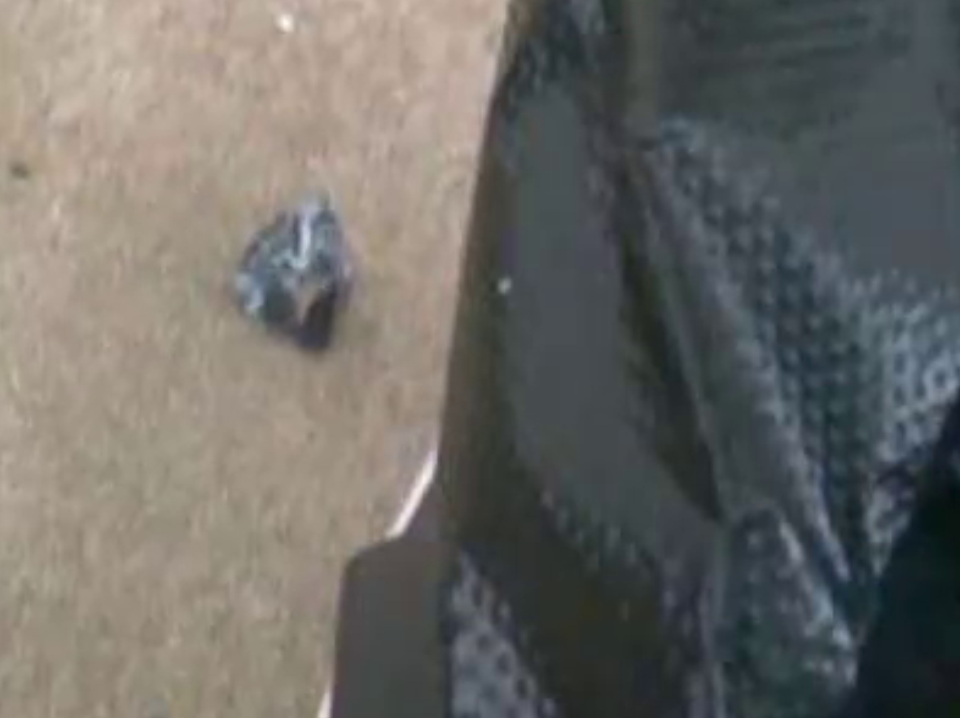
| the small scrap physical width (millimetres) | 39 |
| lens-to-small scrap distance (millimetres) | 443 |
